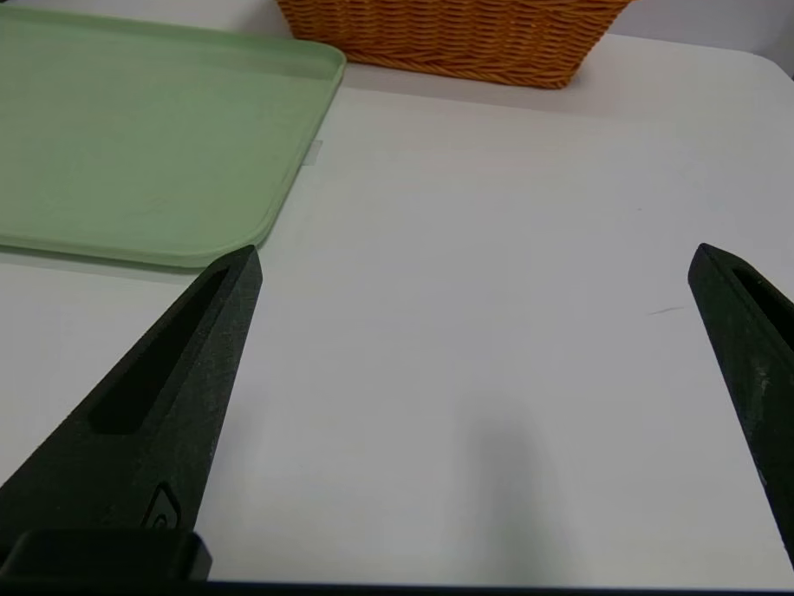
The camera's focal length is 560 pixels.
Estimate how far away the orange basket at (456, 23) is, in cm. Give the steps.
Actual span ≈ 23.7 cm
Edges: (291, 30), (607, 30)
Apparent span = 607 − 291 = 316 px
Depth = focal length × actual span ÷ apparent span = 560 × 23.7 ÷ 316 = 42.0 cm
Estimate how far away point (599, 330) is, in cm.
25.8
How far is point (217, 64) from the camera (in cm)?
41.8
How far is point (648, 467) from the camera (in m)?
0.21
